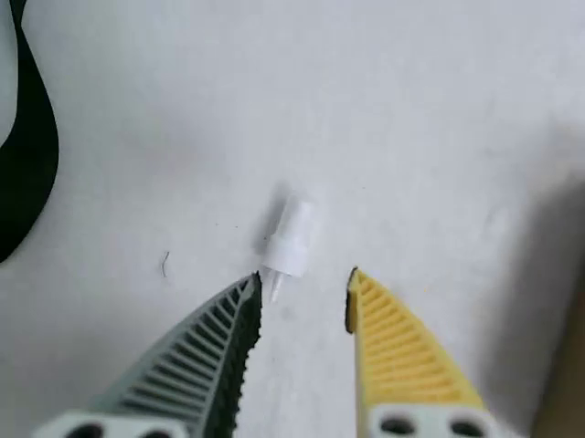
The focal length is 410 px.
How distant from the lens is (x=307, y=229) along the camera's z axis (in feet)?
0.747

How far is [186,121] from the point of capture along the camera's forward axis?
23.7 cm

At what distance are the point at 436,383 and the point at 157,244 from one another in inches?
7.40

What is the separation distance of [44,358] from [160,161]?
0.136 metres

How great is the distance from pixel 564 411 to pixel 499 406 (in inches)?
1.34

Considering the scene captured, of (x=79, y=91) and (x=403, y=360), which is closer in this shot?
(x=403, y=360)

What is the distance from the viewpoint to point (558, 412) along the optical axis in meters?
0.197

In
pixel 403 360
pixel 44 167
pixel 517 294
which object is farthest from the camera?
pixel 44 167

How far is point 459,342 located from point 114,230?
20.3 cm

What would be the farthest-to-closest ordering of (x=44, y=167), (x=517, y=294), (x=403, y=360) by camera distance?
(x=44, y=167) → (x=517, y=294) → (x=403, y=360)

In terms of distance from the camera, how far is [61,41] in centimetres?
24.8

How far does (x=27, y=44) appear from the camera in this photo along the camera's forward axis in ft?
0.818

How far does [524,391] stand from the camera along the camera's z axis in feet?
0.716

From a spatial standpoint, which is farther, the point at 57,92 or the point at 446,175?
the point at 57,92

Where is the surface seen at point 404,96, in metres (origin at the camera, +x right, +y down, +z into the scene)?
(0.061, -0.068, 0.224)

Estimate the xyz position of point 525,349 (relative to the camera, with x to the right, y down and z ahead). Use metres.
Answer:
(0.122, 0.067, 0.218)

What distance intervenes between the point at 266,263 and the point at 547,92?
0.174 metres

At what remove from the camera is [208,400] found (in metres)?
0.083

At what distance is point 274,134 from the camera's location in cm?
23.1

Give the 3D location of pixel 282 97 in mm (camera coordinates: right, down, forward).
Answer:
(-5, -69, 231)

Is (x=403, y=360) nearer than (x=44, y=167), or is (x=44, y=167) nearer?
(x=403, y=360)

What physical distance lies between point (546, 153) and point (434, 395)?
18.3 cm

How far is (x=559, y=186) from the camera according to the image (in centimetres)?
21.5
